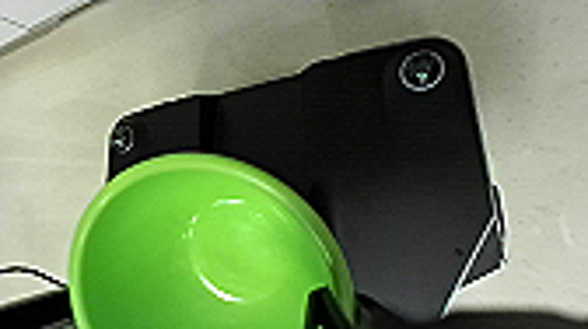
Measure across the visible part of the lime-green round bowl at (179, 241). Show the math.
Physical size ≈ 12.7 cm
Endpoints: (75, 241), (330, 241)
Size in pixels = 330 - 75 = 255 px
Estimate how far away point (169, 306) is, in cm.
16.8
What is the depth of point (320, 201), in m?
0.430
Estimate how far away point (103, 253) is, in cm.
16.2
